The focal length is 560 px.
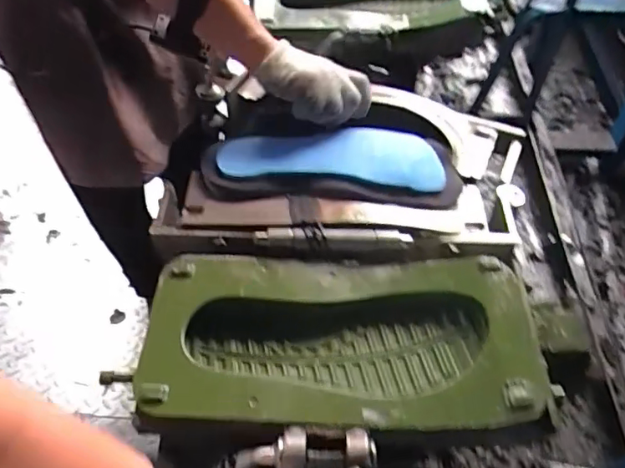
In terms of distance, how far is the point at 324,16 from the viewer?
2.866 ft

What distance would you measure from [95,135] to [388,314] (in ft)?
2.382

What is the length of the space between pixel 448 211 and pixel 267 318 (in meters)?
0.232

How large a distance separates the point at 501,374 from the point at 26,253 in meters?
1.541

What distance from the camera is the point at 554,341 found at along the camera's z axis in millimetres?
512

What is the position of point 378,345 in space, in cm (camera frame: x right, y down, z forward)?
(6.5, 10.9, 54.5)

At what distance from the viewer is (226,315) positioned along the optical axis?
54.6 cm

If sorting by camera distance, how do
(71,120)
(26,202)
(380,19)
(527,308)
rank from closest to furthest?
(527,308), (380,19), (71,120), (26,202)

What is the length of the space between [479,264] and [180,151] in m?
0.706

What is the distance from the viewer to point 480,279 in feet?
1.784

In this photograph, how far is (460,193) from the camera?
0.641 m

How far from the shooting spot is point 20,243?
5.429ft

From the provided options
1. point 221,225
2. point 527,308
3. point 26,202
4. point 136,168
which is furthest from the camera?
point 26,202

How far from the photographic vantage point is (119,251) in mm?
1356

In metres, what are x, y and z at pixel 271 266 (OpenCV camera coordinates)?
(-0.042, 0.033, 0.573)

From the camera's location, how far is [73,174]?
110.5cm

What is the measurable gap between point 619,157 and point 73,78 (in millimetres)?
1616

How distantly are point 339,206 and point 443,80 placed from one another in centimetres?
57.5

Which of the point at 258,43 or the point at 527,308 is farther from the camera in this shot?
the point at 258,43

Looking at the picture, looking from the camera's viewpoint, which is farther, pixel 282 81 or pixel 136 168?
pixel 136 168

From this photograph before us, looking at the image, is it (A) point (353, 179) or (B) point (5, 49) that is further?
(B) point (5, 49)

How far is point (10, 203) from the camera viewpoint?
1756 millimetres

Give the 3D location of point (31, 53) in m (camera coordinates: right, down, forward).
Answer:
(-0.449, -0.287, 0.893)
